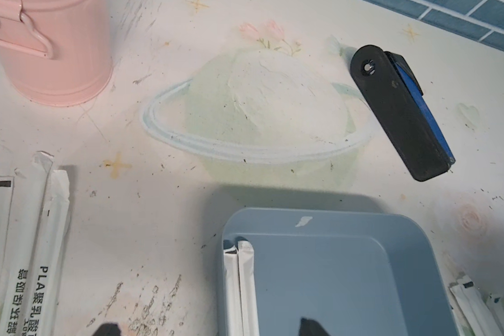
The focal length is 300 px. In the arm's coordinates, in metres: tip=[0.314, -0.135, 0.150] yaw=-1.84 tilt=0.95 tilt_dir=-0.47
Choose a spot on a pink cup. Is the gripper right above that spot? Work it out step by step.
Pink cup: pixel (45, 20)
Going straight down, the gripper lands at: (153, 318)
Error right in the picture ≈ -0.090 m
Error up in the picture ≈ 0.159 m
Picture right, in the arm's axes = (cos(yaw), sin(yaw)) = (cos(-1.84), sin(-1.84)) = (-0.266, -0.964)
Picture up, in the arm's axes = (-sin(yaw), cos(yaw)) = (0.964, -0.266)
Move = error right * picture right + error up * picture up = -0.090 * (-0.266, -0.964) + 0.159 * (0.964, -0.266) = (0.177, 0.044) m
New position = tip + move = (0.314, -0.135) + (0.177, 0.044) = (0.491, -0.091) m
Distance to move = sqrt(0.177^2 + 0.044^2) = 0.182 m
Lined up (within 0.02 m)? 0.182 >= 0.02, so no
